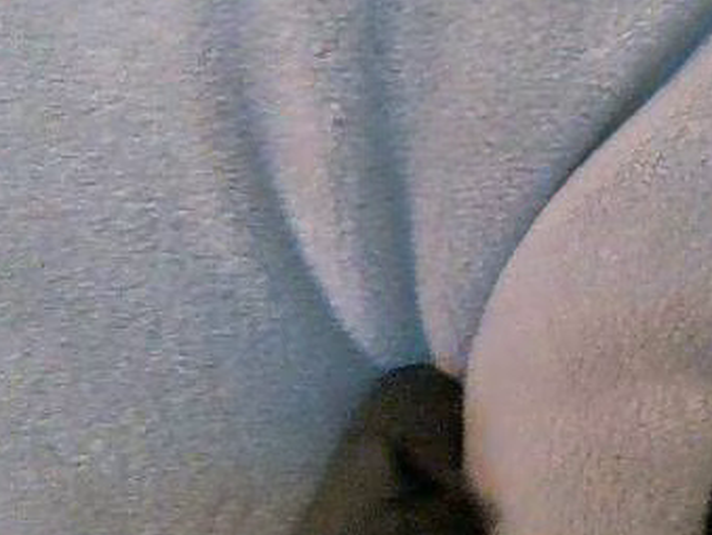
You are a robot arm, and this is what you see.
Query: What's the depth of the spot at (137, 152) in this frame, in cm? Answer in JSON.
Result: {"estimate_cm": 9.3}
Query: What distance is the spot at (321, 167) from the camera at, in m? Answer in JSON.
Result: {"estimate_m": 0.088}
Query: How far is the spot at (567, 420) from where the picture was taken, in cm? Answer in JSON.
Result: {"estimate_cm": 6.9}
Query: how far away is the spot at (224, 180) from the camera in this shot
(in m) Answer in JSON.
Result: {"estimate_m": 0.091}
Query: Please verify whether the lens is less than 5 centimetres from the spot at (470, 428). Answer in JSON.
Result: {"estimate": false}
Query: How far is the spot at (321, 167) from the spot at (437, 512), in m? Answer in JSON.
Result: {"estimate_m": 0.037}
